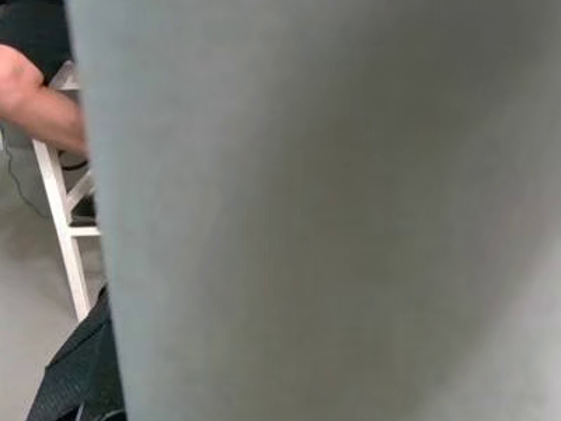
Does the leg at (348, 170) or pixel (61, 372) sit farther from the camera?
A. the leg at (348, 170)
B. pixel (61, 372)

B

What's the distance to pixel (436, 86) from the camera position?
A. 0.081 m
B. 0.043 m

B

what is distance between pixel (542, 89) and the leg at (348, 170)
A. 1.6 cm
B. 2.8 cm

A

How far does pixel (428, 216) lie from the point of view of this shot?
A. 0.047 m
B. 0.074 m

A

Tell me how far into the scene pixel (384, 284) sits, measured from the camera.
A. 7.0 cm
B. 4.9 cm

B

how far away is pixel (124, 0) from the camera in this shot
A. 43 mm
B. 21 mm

A

